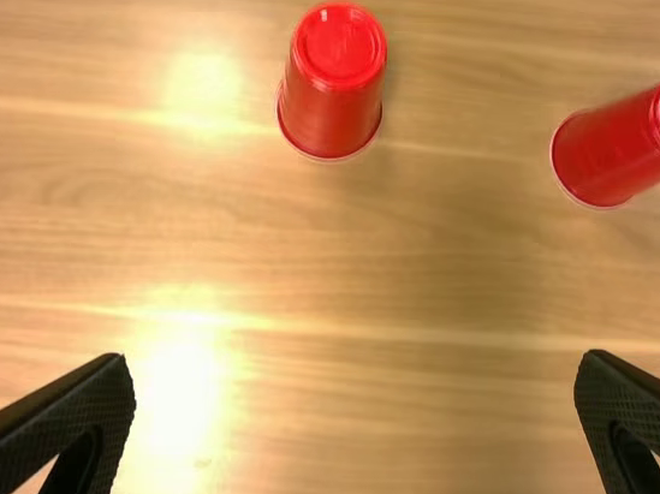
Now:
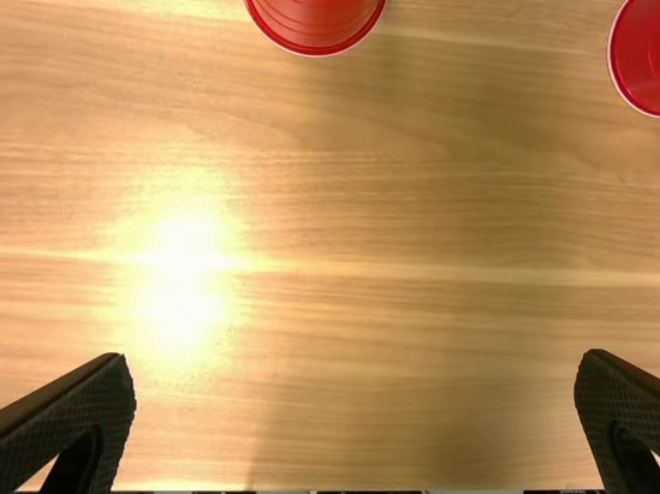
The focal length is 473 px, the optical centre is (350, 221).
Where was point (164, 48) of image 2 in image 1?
[214, 152]
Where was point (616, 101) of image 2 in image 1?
[562, 197]
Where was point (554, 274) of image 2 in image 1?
[530, 340]
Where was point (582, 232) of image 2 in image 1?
[549, 303]
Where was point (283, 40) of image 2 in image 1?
[305, 148]
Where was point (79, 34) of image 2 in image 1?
[154, 141]
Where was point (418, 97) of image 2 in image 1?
[407, 192]
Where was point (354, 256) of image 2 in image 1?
[356, 319]
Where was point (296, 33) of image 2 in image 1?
[315, 142]
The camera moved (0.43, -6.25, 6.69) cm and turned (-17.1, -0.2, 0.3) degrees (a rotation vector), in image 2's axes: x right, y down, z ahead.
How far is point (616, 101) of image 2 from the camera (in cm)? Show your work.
Match in image 1: (562, 197)
Lens distortion: small
Corrected for the turn = (562, 197) rotated by (17.1, 0.2, -0.3) degrees = (577, 47)
Parallax in y = 47 - 101 = -54 px
Pixels from centre = 47 - 221 = -174 px
Depth = (focal length × move down - pixels from centre × move ahead) / parallax = (473 × (-6.25) - (-174) × 6.69) / (-54) = (-2956.25 - (-1164.06)) / (-54) = -1792.19 / (-54) = 33.2 cm
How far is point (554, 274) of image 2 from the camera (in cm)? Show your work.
Match in image 1: (530, 340)
Lens distortion: small
Corrected for the turn = (530, 340) rotated by (17.1, 0.2, -0.3) degrees = (527, 196)
Parallax in y = 196 - 274 = -78 px
Pixels from centre = 196 - 221 = -25 px
Depth = (focal length × move down - pixels from centre × move ahead) / parallax = (473 × (-6.25) - (-25) × 6.69) / (-78) = (-2956.25 - (-167.25)) / (-78) = -2789 / (-78) = 35.8 cm
